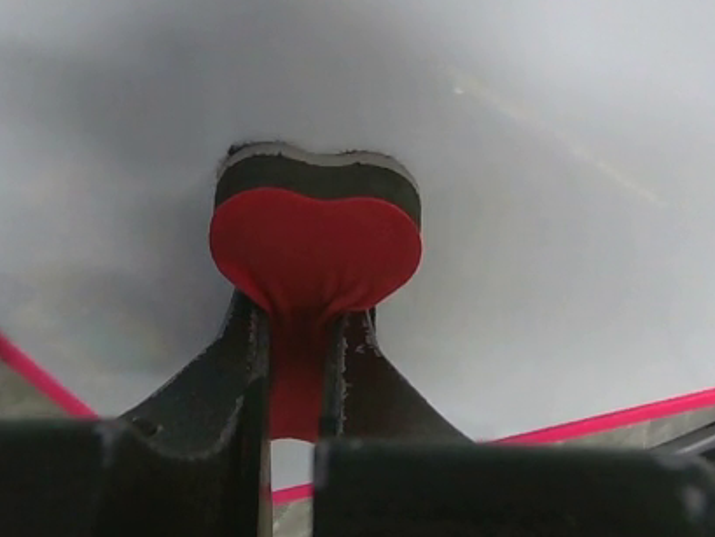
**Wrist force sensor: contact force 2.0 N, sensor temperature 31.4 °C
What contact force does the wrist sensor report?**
2.0 N

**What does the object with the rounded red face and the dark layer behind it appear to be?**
It appears to be a small eraser.

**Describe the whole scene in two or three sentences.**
Dark gripper fingers hold a small block with a red covering and a dark layer against a pale, smooth surface. Bright pink strips run along the edges of the surface, and a faint yellowish streak shows at the upper right.

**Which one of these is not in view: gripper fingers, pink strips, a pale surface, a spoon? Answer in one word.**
Spoon

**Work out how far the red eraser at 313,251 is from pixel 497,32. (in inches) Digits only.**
1.9

